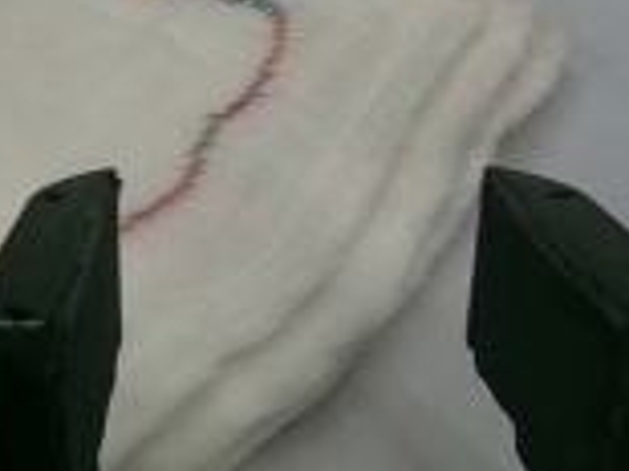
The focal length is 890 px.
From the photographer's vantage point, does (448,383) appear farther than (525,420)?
Yes

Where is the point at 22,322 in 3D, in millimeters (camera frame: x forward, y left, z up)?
(69, 23, -7)

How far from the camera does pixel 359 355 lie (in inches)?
6.06

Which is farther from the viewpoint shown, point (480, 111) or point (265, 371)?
point (480, 111)

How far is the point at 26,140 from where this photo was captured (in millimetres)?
172

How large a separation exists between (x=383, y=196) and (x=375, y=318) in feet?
0.074

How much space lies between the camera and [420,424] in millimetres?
148

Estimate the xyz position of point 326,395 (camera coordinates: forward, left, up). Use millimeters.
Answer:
(151, -2, -27)

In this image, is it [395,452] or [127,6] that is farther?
[127,6]

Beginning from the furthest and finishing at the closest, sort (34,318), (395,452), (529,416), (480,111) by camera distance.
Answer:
1. (480,111)
2. (395,452)
3. (529,416)
4. (34,318)

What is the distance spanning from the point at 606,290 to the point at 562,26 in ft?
0.409

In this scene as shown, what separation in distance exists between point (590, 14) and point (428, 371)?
0.089 m

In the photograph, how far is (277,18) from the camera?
0.181 metres

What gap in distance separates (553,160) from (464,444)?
0.058 metres

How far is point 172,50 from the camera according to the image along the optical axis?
0.592ft

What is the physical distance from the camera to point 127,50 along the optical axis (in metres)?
0.182

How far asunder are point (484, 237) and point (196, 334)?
2.62 inches

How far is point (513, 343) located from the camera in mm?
92

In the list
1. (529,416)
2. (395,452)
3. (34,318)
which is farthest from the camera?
(395,452)

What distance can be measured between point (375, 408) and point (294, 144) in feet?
0.166

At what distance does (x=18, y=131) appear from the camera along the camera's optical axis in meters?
0.173

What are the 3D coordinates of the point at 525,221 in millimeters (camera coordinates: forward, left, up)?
(90, -21, 2)

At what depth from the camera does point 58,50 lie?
0.184 metres
